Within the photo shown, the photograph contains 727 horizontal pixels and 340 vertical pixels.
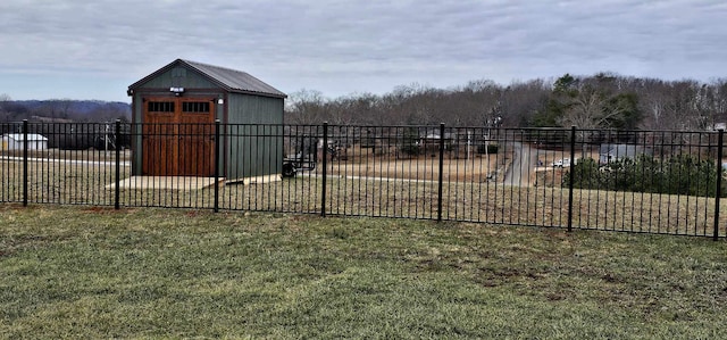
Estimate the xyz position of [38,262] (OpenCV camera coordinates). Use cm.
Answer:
(-330, 93, 618)

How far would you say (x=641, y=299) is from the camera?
516cm

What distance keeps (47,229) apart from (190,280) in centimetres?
353

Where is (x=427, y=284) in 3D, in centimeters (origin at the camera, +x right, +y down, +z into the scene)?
(58, 103, 549)

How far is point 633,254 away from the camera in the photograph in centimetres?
695

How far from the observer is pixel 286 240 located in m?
7.49

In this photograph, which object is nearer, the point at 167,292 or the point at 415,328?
the point at 415,328

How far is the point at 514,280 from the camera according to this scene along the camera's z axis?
19.0 feet

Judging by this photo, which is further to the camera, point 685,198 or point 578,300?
point 685,198

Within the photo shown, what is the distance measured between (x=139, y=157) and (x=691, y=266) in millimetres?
11414

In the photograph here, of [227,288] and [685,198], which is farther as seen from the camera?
[685,198]

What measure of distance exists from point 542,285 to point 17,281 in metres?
4.73

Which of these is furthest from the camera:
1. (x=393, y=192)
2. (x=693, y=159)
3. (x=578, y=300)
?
(x=693, y=159)

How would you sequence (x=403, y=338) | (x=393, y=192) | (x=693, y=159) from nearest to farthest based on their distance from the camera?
(x=403, y=338) → (x=393, y=192) → (x=693, y=159)

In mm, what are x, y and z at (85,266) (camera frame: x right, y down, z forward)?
(-2759, 959, 6055)

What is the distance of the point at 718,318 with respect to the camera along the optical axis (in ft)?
15.1

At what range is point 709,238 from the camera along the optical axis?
25.7 ft

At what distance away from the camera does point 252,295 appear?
511 centimetres

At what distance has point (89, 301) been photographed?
4824 millimetres

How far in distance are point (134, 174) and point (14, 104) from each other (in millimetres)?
29592

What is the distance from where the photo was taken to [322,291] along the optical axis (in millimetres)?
5203

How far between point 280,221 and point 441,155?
2.46 m

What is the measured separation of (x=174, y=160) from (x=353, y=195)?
4.72 metres
